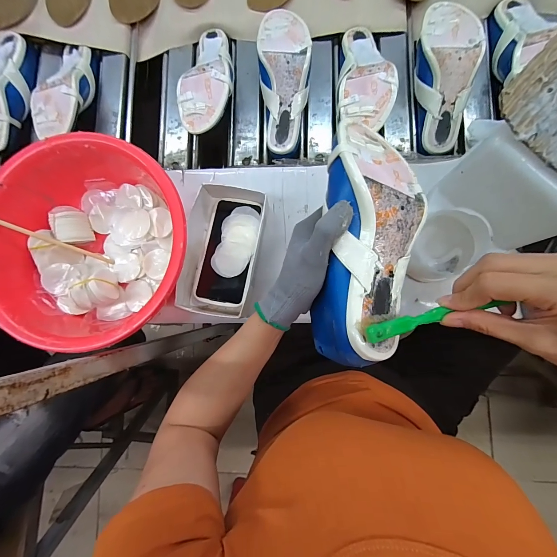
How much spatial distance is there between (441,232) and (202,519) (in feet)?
1.454

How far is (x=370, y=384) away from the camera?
39.9 centimetres

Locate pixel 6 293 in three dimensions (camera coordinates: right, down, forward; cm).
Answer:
(-37.3, 2.1, 38.9)

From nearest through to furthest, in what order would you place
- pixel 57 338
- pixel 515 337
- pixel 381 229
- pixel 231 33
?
pixel 515 337
pixel 381 229
pixel 57 338
pixel 231 33

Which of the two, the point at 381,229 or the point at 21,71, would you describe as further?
the point at 21,71

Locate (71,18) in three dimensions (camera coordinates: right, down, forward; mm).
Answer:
(-418, -524, 572)

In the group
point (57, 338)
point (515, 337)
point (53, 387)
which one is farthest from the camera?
point (57, 338)

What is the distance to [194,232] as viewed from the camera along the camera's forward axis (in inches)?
17.06

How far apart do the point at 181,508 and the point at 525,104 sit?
0.458 metres

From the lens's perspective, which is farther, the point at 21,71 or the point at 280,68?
the point at 21,71

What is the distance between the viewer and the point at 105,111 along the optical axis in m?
0.548

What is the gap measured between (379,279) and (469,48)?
1.458ft

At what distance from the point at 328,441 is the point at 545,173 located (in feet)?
1.086

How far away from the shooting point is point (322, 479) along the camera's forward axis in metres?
0.214

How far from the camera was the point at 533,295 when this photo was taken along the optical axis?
7.10 inches

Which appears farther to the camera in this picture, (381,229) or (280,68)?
(280,68)

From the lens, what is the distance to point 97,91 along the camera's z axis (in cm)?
55.2

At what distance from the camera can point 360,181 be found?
0.783ft

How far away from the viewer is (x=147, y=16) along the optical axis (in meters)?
0.567

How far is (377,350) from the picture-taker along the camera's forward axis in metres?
0.235

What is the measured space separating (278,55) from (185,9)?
264 mm

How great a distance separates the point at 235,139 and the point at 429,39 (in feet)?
1.134

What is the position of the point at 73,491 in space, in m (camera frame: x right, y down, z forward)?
(-0.533, 0.553, 0.736)
